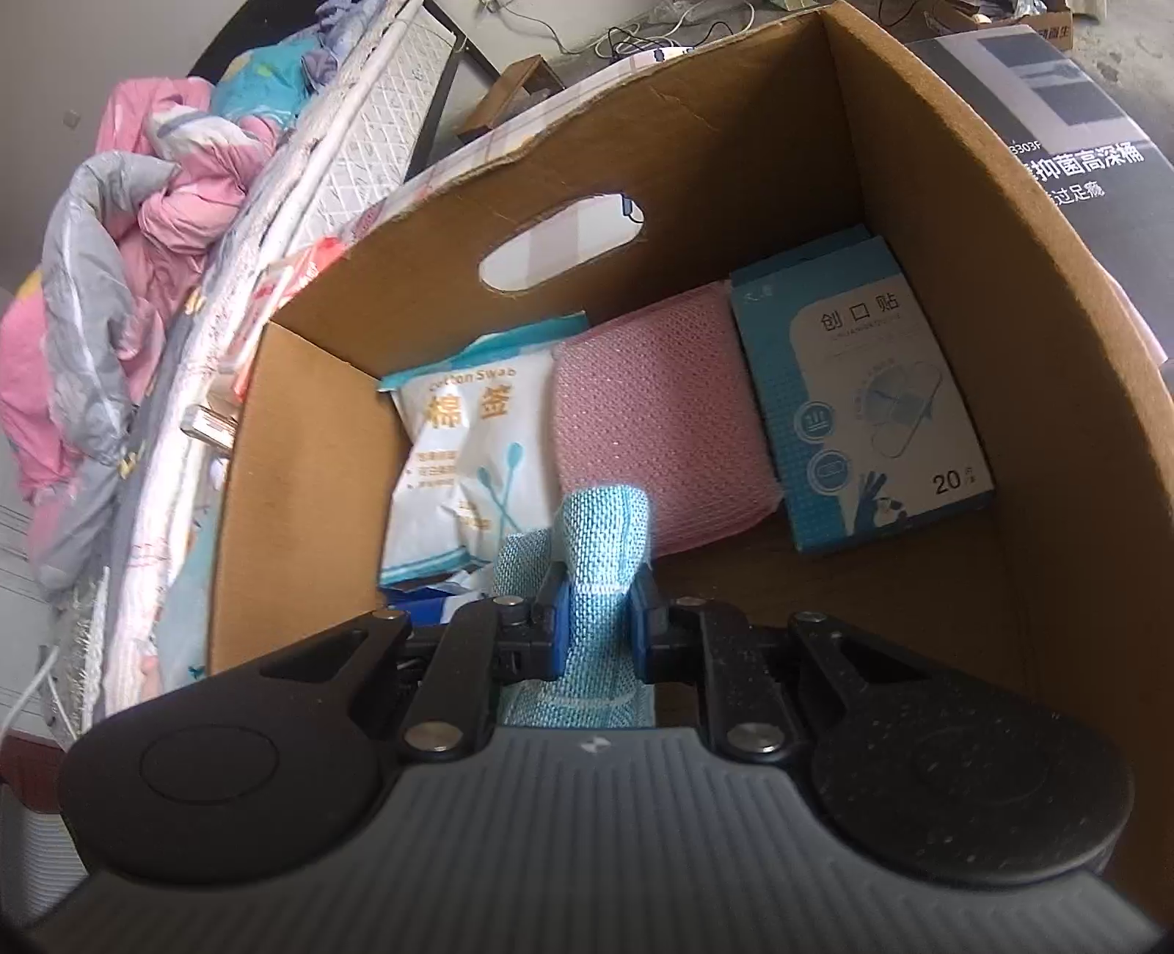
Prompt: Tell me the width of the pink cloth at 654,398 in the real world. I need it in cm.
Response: 8.2 cm

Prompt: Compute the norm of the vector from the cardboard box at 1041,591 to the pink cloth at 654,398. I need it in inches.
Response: 6.1 in

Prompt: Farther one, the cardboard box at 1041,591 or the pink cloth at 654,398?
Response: the pink cloth

